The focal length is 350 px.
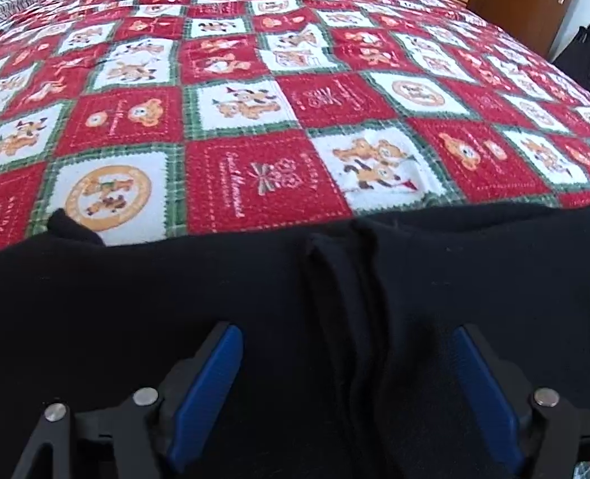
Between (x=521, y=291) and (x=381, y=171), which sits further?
(x=381, y=171)

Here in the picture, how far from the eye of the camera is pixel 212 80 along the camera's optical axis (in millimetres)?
277

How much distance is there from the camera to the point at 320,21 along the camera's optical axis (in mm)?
423

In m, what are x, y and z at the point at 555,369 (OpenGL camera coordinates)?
(0.112, -0.059, -0.110)

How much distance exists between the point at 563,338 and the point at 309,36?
1.354 ft

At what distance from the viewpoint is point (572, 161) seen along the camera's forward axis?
0.261 metres

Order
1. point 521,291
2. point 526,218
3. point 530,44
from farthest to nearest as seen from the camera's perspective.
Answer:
point 530,44 → point 526,218 → point 521,291

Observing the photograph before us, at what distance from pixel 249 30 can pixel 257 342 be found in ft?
1.359

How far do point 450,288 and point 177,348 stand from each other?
10.4cm

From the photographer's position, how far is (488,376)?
0.072 m

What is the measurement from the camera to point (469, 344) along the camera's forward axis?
0.285 ft

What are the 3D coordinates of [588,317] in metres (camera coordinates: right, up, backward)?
(0.150, -0.042, -0.126)

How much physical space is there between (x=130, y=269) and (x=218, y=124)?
0.477ft

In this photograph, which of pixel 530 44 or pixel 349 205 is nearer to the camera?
pixel 349 205

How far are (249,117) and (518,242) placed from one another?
19.8 centimetres

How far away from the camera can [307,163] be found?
209 mm

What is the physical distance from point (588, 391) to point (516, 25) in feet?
9.343

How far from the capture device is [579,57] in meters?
1.380

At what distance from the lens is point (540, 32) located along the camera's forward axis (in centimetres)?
163.9

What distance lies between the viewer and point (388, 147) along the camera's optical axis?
22.7 centimetres

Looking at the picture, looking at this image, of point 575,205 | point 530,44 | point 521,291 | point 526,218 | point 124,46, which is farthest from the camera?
point 530,44

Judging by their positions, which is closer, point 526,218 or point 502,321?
point 502,321

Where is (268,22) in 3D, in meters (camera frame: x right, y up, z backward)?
(-0.048, 0.304, -0.414)
